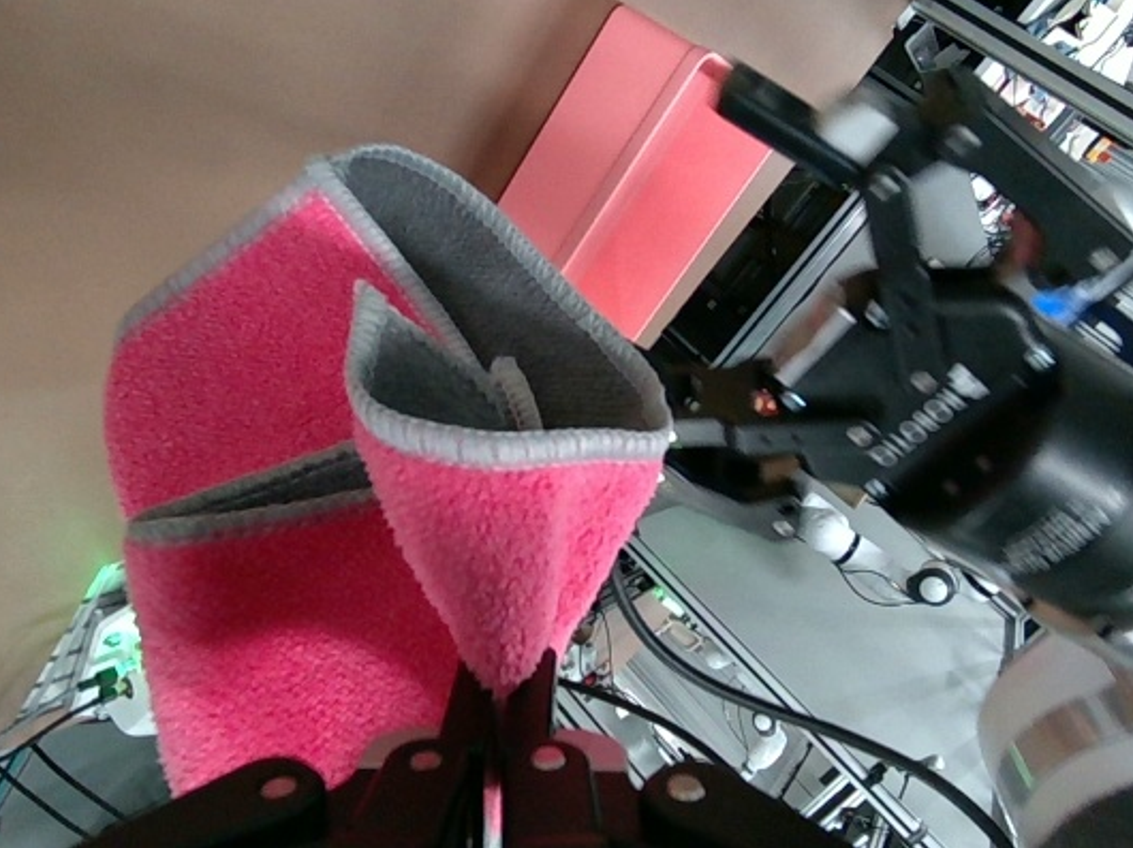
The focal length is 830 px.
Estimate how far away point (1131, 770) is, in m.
0.291
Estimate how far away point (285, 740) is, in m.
0.161
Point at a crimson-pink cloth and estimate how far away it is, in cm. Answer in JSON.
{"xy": [387, 447], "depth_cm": 13.0}
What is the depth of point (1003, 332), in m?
0.214
